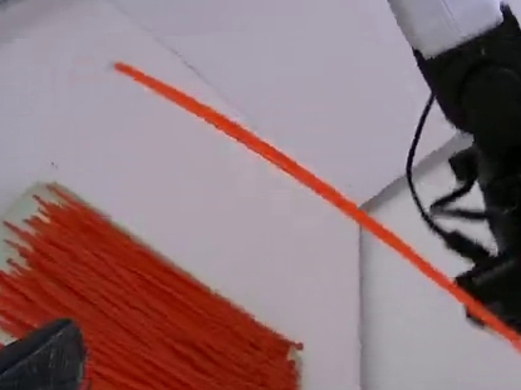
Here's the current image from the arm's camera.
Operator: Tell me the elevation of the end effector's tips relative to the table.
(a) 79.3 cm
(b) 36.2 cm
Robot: (b) 36.2 cm
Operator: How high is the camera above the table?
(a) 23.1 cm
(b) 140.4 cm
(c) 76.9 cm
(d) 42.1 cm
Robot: (d) 42.1 cm
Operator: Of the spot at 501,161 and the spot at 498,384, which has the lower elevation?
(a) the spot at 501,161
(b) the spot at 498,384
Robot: (b) the spot at 498,384
